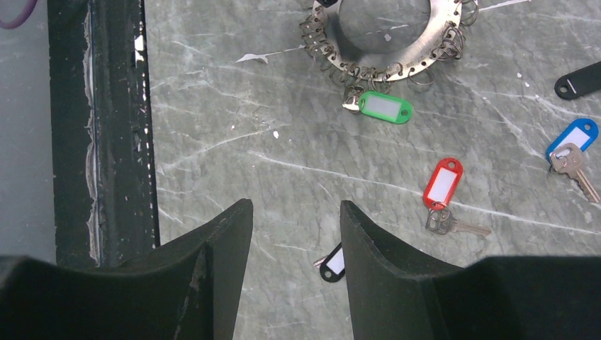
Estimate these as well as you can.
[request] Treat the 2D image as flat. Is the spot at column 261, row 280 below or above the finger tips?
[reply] Below
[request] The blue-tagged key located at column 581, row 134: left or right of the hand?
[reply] Right
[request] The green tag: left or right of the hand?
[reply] Right
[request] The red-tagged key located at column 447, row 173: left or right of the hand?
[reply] Right
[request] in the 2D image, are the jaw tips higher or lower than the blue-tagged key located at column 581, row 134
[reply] Lower
